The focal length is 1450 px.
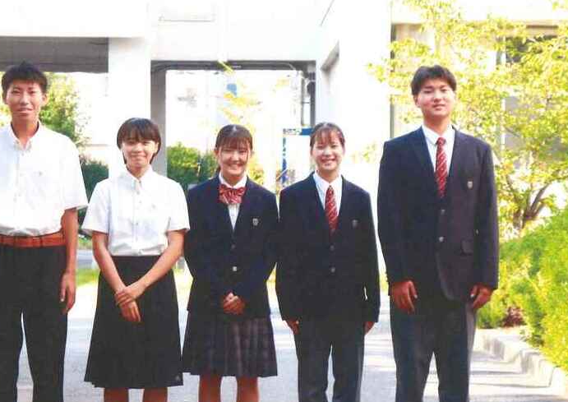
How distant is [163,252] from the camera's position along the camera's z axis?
747cm

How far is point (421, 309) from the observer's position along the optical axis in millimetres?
7564

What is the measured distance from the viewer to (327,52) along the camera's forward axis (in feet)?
96.9

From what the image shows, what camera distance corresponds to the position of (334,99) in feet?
95.6

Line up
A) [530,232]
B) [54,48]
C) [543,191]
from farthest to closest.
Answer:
[54,48]
[543,191]
[530,232]

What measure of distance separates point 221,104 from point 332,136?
30699 mm

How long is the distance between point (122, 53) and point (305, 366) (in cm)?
2200

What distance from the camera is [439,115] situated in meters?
7.57

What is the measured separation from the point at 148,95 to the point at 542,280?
676 inches

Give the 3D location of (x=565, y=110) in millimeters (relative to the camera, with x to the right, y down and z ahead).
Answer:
(3674, -1178, 18967)

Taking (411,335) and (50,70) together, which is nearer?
(411,335)

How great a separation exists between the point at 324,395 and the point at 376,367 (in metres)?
5.61

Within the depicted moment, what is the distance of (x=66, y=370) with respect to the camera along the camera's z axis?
12.8m

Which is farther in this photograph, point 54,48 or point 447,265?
point 54,48

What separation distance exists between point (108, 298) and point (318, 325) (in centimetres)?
112

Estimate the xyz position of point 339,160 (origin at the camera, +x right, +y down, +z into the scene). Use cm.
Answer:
(30, -21, 770)

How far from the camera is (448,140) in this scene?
7621mm

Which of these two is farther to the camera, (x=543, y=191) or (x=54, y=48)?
(x=54, y=48)

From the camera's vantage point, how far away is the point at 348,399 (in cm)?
759

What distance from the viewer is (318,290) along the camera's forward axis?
760cm

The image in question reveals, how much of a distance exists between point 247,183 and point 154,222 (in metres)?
0.56

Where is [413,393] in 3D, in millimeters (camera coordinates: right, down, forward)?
(670, 998, 7528)

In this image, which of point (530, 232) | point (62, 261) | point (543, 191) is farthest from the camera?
point (543, 191)
